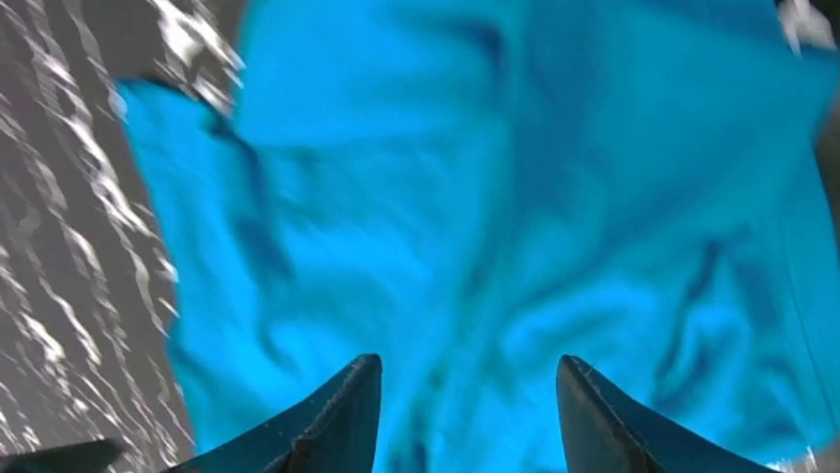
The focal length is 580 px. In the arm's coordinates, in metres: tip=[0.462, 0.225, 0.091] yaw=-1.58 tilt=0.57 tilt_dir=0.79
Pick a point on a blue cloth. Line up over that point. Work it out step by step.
Blue cloth: at (411, 204)
Going straight down, the gripper lands at: (546, 270)
Error right in the image ≈ -0.054 m
Error up in the image ≈ 0.017 m
Image right, in the arm's axes = (cos(yaw), sin(yaw)) = (cos(-1.58), sin(-1.58)) = (-0.009, -1.000)
Image up, in the arm's axes = (-sin(yaw), cos(yaw)) = (1.000, -0.009)
Move = error right × image right + error up × image up = -0.054 × (-0.009, -1.000) + 0.017 × (1.000, -0.009) = (0.017, 0.054) m
New position = tip + move = (0.462, 0.225) + (0.017, 0.054) = (0.479, 0.279) m
Length of the move = √(0.017² + 0.054²) = 0.057 m
Lined up to begin with (within 0.02 m)? 0.057 ≥ 0.02, so no
